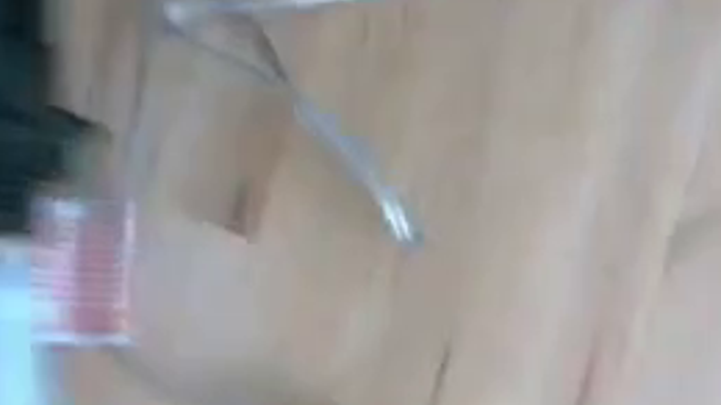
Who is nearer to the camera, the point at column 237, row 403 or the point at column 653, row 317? the point at column 237, row 403
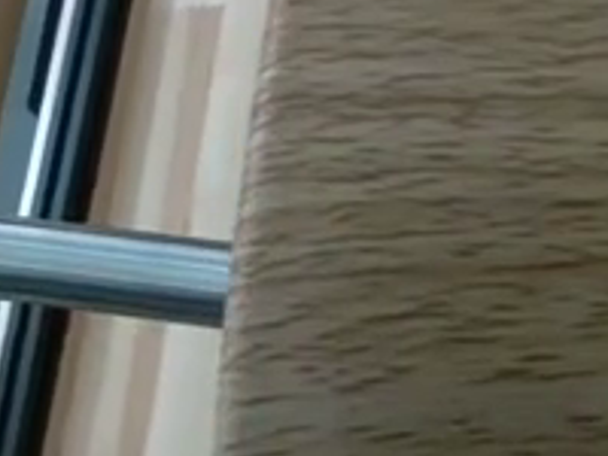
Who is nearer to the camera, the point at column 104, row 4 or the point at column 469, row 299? the point at column 469, row 299
